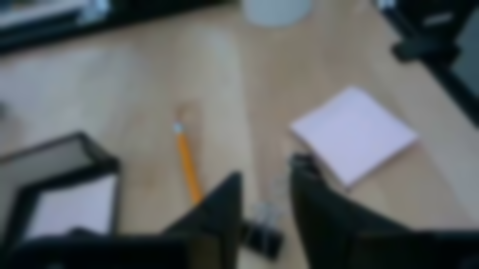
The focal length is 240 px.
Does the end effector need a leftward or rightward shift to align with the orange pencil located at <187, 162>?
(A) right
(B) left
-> (B)
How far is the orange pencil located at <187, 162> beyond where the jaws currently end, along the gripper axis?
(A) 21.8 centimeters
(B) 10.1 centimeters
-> (B)
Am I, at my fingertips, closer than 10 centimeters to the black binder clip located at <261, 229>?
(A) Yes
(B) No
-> (A)
